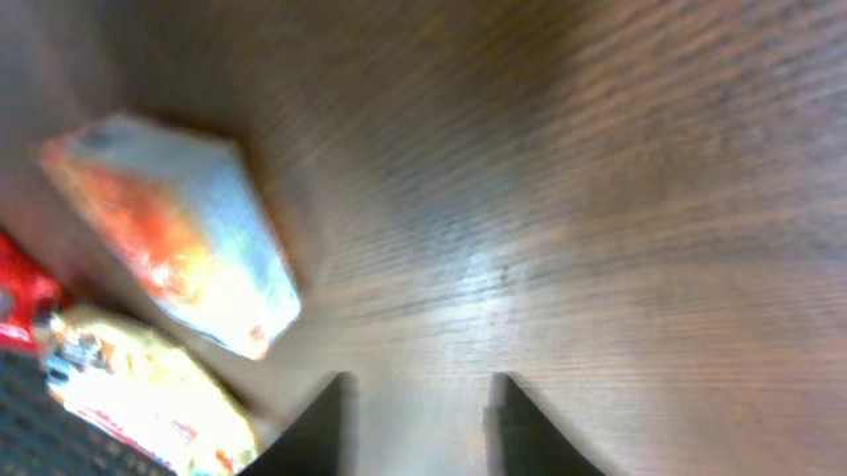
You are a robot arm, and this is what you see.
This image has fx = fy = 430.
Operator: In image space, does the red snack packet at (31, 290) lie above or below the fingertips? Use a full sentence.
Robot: The red snack packet at (31, 290) appears above the fingertips in the image.
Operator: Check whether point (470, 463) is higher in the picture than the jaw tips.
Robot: No.
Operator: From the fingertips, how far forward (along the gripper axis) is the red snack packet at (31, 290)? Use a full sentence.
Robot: The remaining forward travel before the fingers are even with the red snack packet at (31, 290) is 231 millimeters.
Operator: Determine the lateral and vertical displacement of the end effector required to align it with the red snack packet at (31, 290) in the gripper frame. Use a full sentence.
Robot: Move the gripper 327 millimeters to the left and 118 millimeters down.
